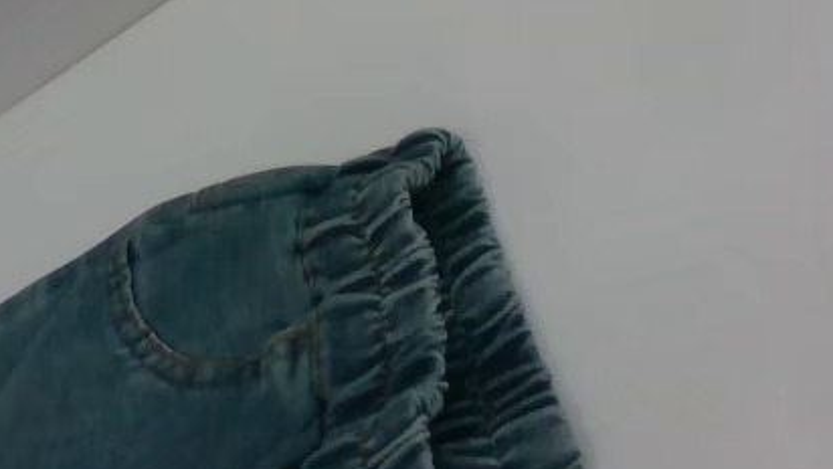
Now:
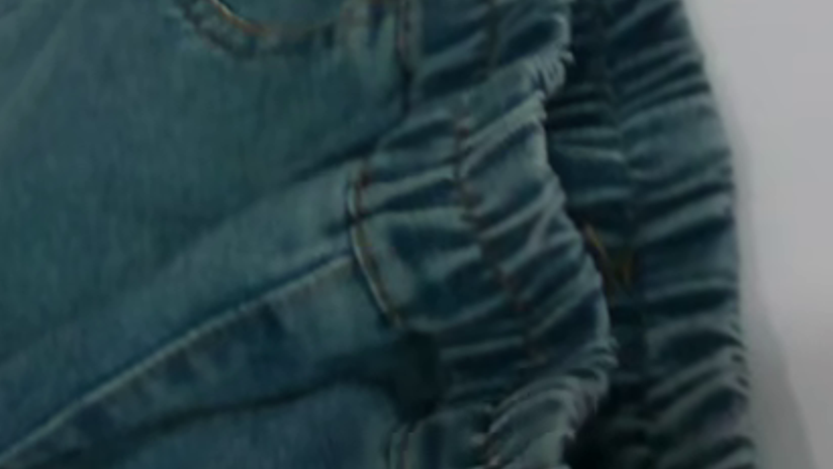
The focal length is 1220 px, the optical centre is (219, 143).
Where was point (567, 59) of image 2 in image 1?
[443, 387]
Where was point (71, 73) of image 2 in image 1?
[30, 408]
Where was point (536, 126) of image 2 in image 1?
[423, 444]
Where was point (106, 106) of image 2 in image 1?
[63, 436]
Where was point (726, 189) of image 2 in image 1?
out of view
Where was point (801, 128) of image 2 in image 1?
[629, 435]
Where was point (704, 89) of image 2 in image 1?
[553, 401]
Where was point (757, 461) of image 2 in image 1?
out of view
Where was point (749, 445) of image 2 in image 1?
out of view
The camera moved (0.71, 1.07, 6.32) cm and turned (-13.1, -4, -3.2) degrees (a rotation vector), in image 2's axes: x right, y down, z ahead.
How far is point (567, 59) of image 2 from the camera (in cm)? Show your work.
Same point in image 1: (443, 387)
Lens distortion: small
Without the rotation = (443, 387) rotated by (13.1, 4, 3.2) degrees = (521, 121)
Parallax in y = 121 - 59 = 62 px
Pixels from centre = 121 - 143 = -22 px
Depth = (focal length * move down - pixels from centre * move ahead) / parallax = (1220 * 1.07 - (-22) * 6.32) / 62 = (1305.4 - (-139.04)) / 62 = 1444.44 / 62 = 23.3 cm
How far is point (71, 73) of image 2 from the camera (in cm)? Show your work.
Same point in image 1: (30, 408)
Lens distortion: small
Without the rotation = (30, 408) rotated by (13.1, 4, 3.2) degrees = (114, 116)
Parallax in x = 114 - 71 = 43 px
Pixels from centre = 114 - 219 = -105 px
Depth = (focal length * move right - pixels from centre * move ahead) / parallax = (1220 * 0.71 - (-105) * 6.32) / 43 = (866.2 - (-663.6)) / 43 = 1529.8 / 43 = 35.6 cm
